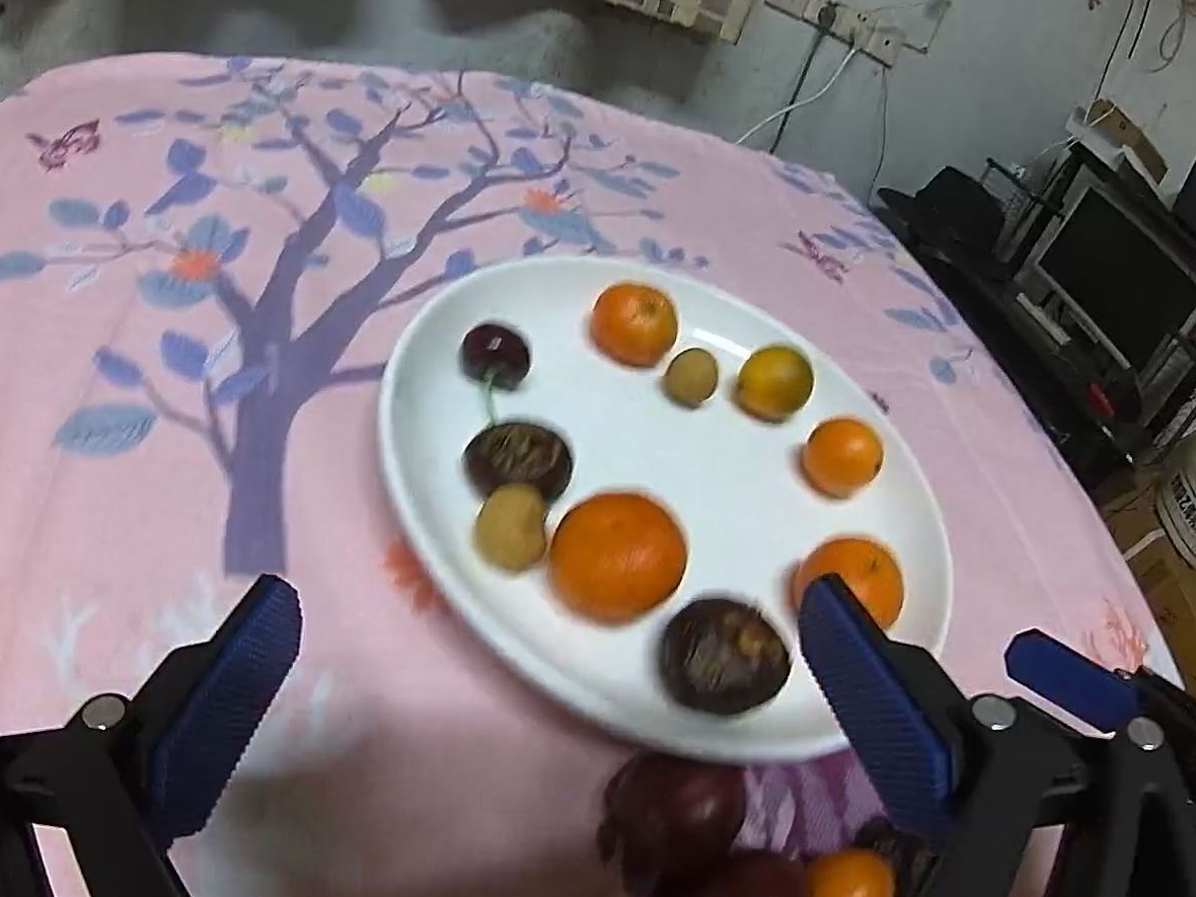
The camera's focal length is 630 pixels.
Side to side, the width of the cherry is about 3.0 centimeters.
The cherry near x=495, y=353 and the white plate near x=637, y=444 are 7.4 centimeters apart.
